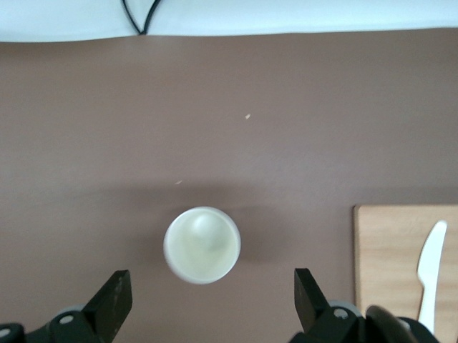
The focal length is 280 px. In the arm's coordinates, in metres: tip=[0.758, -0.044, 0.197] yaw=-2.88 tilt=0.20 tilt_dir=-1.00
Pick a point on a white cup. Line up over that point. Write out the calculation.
White cup: pixel (202, 239)
Going straight down, the gripper lands at: (230, 229)
Gap right in the image ≈ -0.036 m
Gap up in the image ≈ -0.012 m
Image right, in the arm's axes = (cos(yaw), sin(yaw)) = (cos(-2.88), sin(-2.88)) = (-0.966, -0.259)
Image up, in the arm's axes = (-sin(yaw), cos(yaw)) = (0.259, -0.966)
Move = gap right · image right + gap up · image up = -0.036 · (-0.966, -0.259) + (-0.012) · (0.259, -0.966) = (0.032, 0.021) m
Target = tip + move = (0.758, -0.044) + (0.032, 0.021) = (0.790, -0.023) m
Distance to move = √(0.032² + 0.021²) = 0.038 m
Lined up before moving (within 0.02 m)? 0.038 ≥ 0.02, so no
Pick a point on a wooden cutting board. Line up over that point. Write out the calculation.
Wooden cutting board: pixel (390, 232)
Going straight down, the gripper lands at: (230, 229)
Gap right in the image ≈ 0.197 m
Gap up in the image ≈ -0.003 m
Image right, in the arm's axes = (cos(yaw), sin(yaw)) = (cos(-2.88), sin(-2.88)) = (-0.966, -0.259)
Image up, in the arm's axes = (-sin(yaw), cos(yaw)) = (0.259, -0.966)
Move = gap right · image right + gap up · image up = 0.197 · (-0.966, -0.259) + (-0.003) · (0.259, -0.966) = (-0.191, -0.048) m
Target = tip + move = (0.758, -0.044) + (-0.191, -0.048) = (0.567, -0.092) m
Distance to move = √((-0.191)² + (-0.048)²) = 0.197 m
Lined up before moving (within 0.02 m)? 0.197 ≥ 0.02, so no
